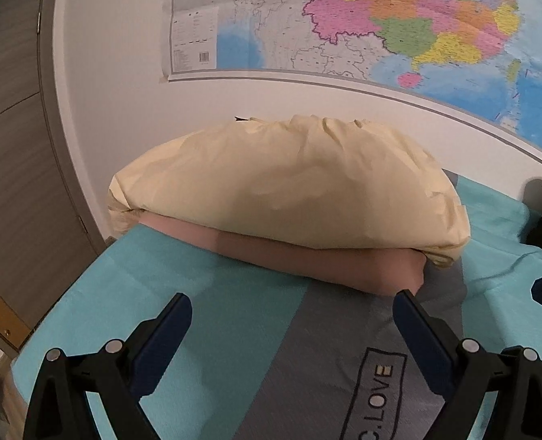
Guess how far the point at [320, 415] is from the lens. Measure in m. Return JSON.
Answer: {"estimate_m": 0.135}
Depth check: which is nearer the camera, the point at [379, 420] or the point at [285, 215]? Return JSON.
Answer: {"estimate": "point at [379, 420]"}
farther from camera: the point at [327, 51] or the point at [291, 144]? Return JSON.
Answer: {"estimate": "point at [327, 51]"}
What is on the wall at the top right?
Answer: It is a colourful map.
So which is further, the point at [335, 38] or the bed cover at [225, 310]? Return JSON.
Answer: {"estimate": "point at [335, 38]"}
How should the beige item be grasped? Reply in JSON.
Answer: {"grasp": "pinch a fold along the near edge", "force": "gentle but firm", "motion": "lift slowly, keeping the sheet below in place"}
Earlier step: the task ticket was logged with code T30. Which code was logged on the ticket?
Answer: Code T30
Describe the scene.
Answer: A folded beige and pink quilt lies on a bed with a teal and grey sheet. A colourful map hangs on the white wall behind it, and a brown wooden panel stands at the left. Two black gripper arms reach in from the bottom corners.
